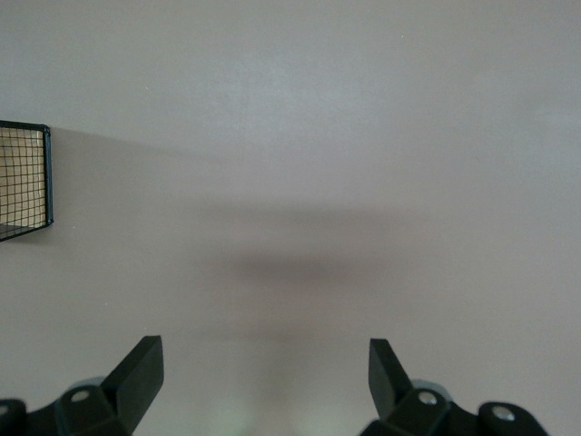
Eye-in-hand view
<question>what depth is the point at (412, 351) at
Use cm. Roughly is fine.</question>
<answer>The depth is 61 cm.</answer>
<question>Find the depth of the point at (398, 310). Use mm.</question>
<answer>About 599 mm.</answer>
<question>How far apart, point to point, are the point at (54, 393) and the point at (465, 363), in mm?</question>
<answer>Somewhere around 736 mm.</answer>
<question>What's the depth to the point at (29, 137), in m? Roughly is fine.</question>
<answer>Around 0.52 m.</answer>
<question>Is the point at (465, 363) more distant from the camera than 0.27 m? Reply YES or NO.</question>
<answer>YES</answer>
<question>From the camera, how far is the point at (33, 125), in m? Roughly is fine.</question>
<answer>The point at (33, 125) sits about 0.52 m away.</answer>
